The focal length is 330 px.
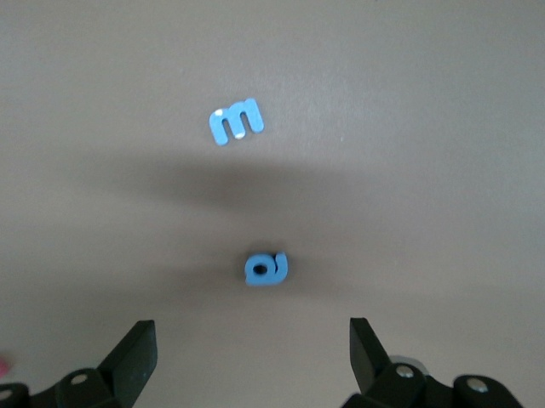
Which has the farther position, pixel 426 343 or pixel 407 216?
pixel 426 343

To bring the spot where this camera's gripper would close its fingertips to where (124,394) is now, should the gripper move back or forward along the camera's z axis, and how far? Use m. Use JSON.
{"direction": "back", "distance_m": 0.046}

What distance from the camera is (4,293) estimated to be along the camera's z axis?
0.856ft

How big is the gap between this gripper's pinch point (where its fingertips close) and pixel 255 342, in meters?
0.121

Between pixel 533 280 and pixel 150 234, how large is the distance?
1.011ft

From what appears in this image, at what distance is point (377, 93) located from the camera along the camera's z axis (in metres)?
0.236

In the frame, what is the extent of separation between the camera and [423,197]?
0.251 m

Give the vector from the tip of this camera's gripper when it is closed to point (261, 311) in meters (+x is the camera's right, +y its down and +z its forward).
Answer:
(0.001, 0.026, 0.103)

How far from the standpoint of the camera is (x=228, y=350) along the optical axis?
27.3cm

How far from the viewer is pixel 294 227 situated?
0.254m

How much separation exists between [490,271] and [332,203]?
0.462 ft

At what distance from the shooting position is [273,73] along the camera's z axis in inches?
9.15

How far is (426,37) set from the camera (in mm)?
229

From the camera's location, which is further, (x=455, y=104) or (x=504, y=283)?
(x=504, y=283)

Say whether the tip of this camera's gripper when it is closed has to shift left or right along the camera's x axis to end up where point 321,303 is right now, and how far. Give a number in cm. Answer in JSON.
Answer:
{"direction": "right", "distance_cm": 4.9}

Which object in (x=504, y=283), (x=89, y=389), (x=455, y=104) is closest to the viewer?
(x=89, y=389)

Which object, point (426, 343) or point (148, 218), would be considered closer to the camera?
point (148, 218)

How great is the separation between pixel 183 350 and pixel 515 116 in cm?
31.6

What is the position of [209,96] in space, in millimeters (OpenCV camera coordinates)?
(-47, -78, 235)

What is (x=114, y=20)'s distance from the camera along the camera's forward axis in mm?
225

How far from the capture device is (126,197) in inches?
9.76

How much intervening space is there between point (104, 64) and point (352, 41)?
17.5 cm

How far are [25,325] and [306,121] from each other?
0.278m

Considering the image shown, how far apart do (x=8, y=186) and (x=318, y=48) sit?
251mm

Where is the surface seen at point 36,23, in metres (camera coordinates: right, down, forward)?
(-0.164, -0.125, 0.224)

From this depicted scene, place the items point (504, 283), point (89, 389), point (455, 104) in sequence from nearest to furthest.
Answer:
point (89, 389)
point (455, 104)
point (504, 283)

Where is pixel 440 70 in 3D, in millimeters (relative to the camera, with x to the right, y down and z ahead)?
(119, -96, 233)
